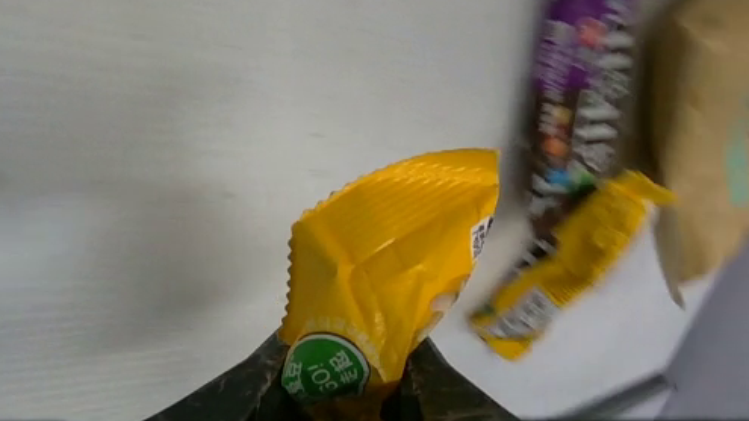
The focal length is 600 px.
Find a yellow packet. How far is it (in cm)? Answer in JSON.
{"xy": [607, 221], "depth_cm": 29.7}
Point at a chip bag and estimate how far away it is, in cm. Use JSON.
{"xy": [385, 252], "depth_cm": 9.3}
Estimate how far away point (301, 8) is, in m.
0.178
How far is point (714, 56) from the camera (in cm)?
26.1
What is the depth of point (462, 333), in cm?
33.6
